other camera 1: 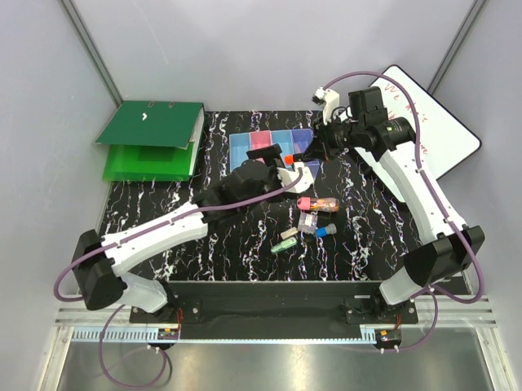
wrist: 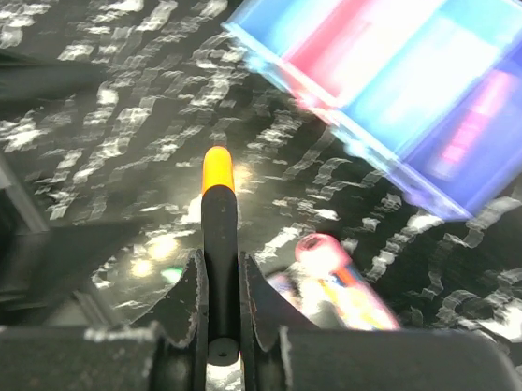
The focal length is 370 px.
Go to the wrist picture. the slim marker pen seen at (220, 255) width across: 1.3 centimeters.
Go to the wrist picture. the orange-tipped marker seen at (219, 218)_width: 1.3 centimeters.
